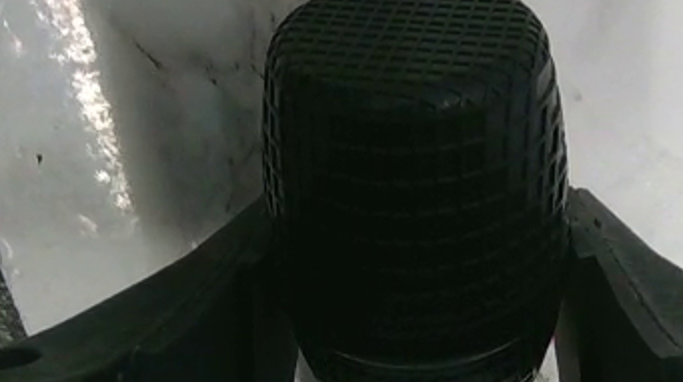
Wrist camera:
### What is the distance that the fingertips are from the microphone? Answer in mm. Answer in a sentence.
Right now, the microphone is 59 mm from the gripper tips.

